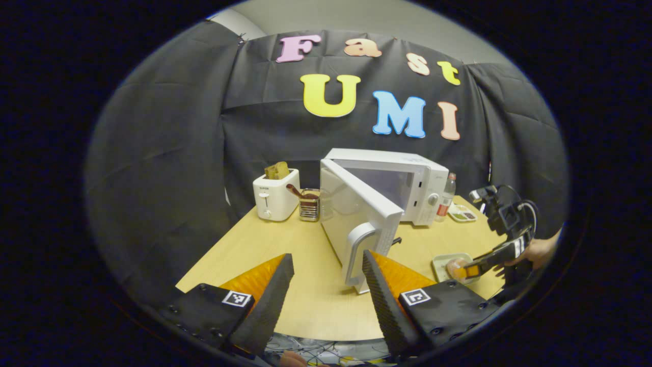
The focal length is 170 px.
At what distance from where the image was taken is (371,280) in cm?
10.3

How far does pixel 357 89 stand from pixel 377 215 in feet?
3.147

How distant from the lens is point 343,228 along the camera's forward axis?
0.352 metres

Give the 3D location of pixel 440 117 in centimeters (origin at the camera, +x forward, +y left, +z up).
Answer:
(84.2, -81.5, 55.8)

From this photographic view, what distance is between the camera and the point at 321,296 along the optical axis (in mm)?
285

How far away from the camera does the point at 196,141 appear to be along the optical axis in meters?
0.616

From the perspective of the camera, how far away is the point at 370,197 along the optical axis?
245 mm

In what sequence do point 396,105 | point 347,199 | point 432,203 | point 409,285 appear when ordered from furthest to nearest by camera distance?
point 396,105
point 432,203
point 347,199
point 409,285

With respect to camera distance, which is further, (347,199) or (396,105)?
(396,105)

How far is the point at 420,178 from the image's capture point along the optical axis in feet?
1.629

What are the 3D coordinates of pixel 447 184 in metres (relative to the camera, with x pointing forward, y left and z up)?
(0.537, -0.507, 0.008)

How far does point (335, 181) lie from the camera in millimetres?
385

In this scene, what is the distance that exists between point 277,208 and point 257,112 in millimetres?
671

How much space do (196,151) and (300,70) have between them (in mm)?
801

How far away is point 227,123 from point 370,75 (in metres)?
0.967

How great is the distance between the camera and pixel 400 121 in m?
0.891

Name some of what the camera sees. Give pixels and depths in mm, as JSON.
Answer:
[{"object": "microwave", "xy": [403, 178], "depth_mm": 590}, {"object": "tabletop", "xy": [305, 300], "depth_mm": 270}]

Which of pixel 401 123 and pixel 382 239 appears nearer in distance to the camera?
pixel 382 239
